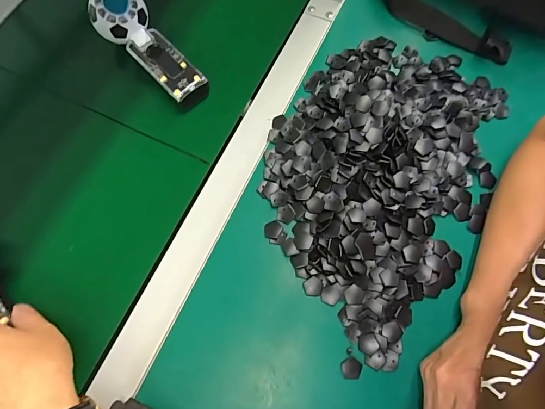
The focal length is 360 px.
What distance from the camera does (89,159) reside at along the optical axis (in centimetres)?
43.0

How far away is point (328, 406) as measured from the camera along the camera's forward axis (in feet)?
1.059

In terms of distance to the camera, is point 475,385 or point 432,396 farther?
point 432,396

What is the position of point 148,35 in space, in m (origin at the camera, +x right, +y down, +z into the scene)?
(-0.148, -0.202, 0.431)

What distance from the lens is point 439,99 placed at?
1.374 feet

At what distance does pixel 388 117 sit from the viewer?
0.396 meters

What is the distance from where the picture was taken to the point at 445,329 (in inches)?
13.43

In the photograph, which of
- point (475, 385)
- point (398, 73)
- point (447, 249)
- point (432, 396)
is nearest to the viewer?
point (475, 385)

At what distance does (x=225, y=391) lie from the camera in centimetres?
32.0

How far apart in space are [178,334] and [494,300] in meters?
0.280

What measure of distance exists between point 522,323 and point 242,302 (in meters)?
0.223

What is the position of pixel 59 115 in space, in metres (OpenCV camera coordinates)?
(-0.251, -0.104, 0.425)

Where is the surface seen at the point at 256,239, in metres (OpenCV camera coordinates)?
(-0.016, 0.035, 0.368)

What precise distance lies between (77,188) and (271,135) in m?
0.239

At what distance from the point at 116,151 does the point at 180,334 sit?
233 millimetres

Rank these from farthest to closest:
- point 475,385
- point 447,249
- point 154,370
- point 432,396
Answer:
1. point 447,249
2. point 154,370
3. point 432,396
4. point 475,385

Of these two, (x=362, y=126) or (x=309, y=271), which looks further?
(x=362, y=126)

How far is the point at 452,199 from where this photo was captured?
38.3 centimetres

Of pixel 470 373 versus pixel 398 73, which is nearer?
pixel 470 373

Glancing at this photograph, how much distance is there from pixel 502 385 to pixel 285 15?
3.378 feet

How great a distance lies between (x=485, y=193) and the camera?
39.1 centimetres

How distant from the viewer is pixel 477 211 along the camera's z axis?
377mm

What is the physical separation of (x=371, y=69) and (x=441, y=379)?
0.324 m
